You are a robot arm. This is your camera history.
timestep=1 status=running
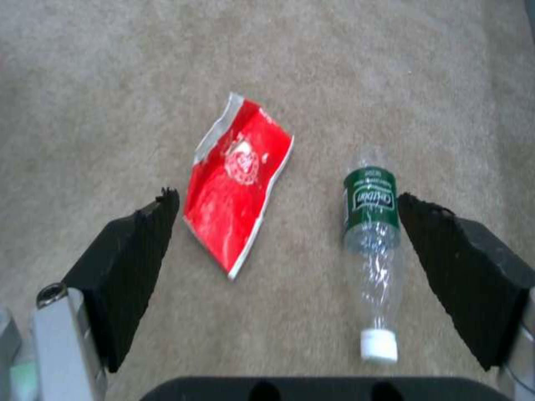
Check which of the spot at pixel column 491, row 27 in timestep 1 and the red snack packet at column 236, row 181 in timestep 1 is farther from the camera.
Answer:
The spot at pixel column 491, row 27 in timestep 1 is the farther one.
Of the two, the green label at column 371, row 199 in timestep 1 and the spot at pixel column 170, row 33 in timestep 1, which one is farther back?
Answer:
The spot at pixel column 170, row 33 in timestep 1, it's more distant.
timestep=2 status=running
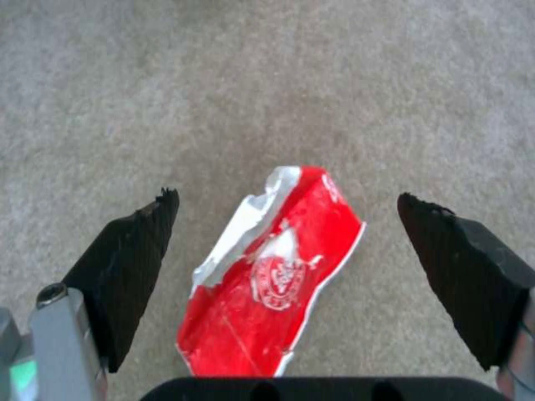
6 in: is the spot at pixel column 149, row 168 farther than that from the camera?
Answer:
Yes.
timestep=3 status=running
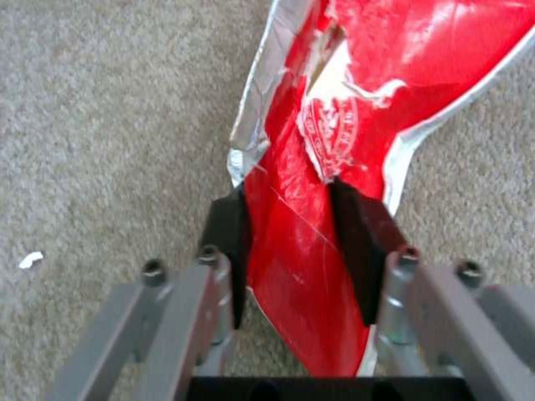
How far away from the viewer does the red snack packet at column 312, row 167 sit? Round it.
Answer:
Maybe 5 in.
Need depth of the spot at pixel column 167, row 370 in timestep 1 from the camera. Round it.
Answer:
9 in or so.
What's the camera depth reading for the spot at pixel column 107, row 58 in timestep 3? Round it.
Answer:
Estimated at 6 in.
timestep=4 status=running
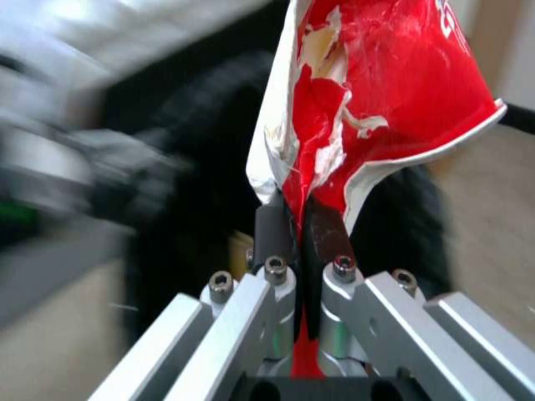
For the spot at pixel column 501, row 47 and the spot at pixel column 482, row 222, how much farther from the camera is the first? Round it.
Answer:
The gap is 6 in.
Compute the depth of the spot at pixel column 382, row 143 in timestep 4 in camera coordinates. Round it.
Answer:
It's about 5 in away.
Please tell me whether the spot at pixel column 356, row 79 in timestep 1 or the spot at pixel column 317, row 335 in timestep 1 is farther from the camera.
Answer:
The spot at pixel column 356, row 79 in timestep 1.
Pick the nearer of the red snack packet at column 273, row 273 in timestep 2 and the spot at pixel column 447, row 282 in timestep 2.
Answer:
The spot at pixel column 447, row 282 in timestep 2, by the look of it.
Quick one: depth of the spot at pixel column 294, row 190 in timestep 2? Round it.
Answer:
About 8 in from the camera.
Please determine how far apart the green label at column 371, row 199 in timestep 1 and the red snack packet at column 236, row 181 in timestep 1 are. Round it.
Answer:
Looks like 6 in.
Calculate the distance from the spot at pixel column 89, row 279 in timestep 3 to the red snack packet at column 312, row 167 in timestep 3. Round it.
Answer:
Roughly 4 in.
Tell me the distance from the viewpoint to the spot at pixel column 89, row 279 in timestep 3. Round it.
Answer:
Roughly 5 in.
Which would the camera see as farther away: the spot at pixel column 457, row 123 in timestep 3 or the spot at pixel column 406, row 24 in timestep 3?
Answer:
Probably the spot at pixel column 457, row 123 in timestep 3.
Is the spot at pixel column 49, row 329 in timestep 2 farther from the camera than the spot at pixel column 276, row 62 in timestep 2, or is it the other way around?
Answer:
The spot at pixel column 276, row 62 in timestep 2, by depth.
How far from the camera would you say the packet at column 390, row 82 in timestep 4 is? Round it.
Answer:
Somewhere near 5 in.
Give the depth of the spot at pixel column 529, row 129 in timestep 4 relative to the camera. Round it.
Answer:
Approximately 30 in.
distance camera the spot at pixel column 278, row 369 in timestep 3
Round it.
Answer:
Roughly 5 in.
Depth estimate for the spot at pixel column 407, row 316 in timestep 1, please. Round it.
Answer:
Estimated at 12 in.
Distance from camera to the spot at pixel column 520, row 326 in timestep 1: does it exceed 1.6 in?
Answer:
Yes.
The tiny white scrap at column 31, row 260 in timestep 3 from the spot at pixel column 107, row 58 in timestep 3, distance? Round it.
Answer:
Just about 3 in.
